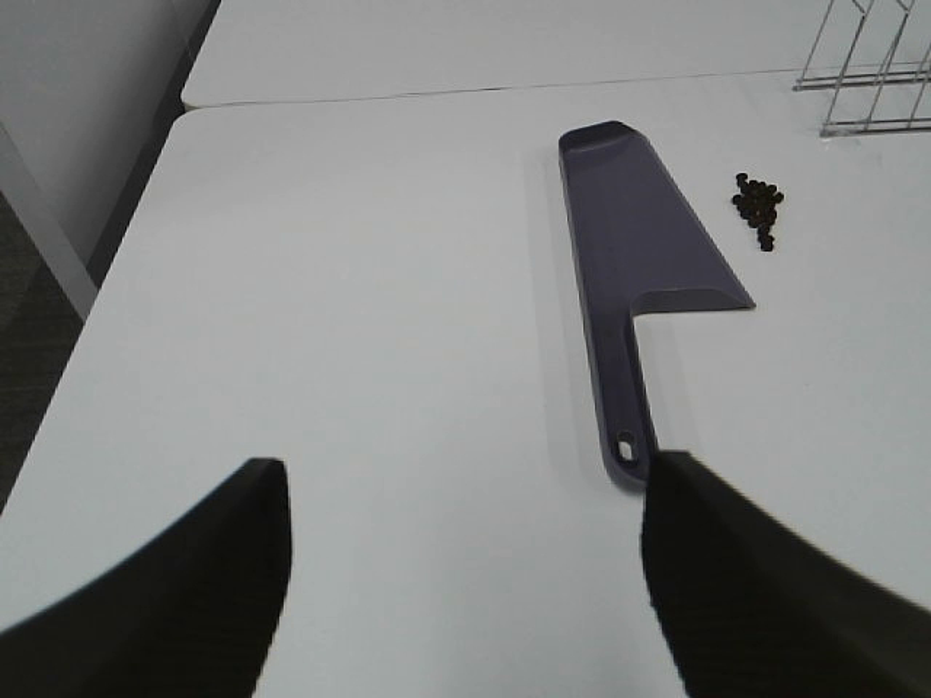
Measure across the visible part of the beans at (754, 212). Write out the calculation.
Physical size ≈ 3.0 cm
Endpoints: (735, 208), (777, 217)
Apparent size = √((777 - 735)² + (217 - 208)²) = 43 px
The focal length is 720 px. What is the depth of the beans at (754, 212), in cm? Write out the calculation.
Distance from the camera = focal length × physical size / apparent size = 720 × 3.0 / 43 = 50.2 cm
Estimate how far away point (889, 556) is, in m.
0.361
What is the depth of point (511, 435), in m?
0.417
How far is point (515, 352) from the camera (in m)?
0.459
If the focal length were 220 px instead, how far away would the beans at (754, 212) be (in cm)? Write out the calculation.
Distance from the camera = focal length × physical size / apparent size = 220 × 3.0 / 43 = 15.3 cm
